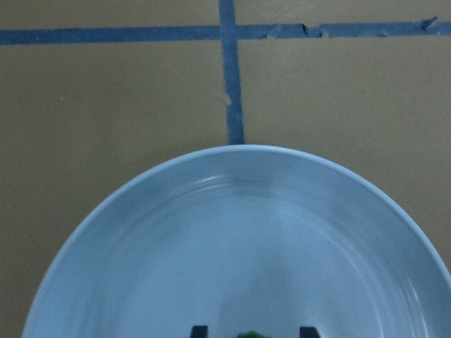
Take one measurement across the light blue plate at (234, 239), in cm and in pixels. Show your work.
Real size ≈ 16.7 cm
Opposite edges: (67, 241), (428, 241)
Apparent size = 428 - 67 = 361 px
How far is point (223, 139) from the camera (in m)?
0.186
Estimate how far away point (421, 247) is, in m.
0.157
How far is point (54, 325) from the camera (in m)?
0.143
